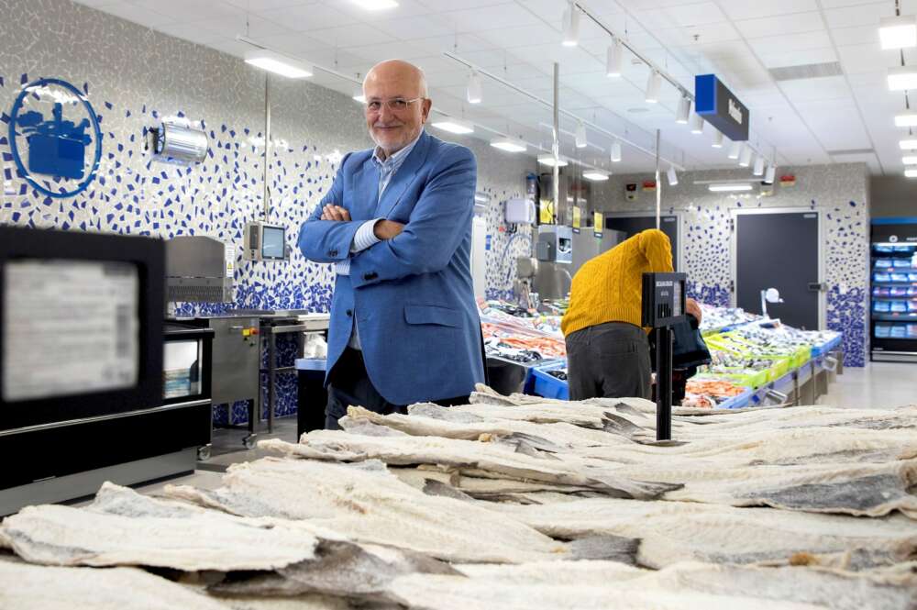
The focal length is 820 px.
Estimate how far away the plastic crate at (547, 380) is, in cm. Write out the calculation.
Edge pixels: (526, 382), (568, 382)
True size ≈ 26.0 cm
Size in the image = 568 - 526 = 42 px
Depth = focal length · true size / size in the image = 820 · 26.0 / 42 = 507.6 cm
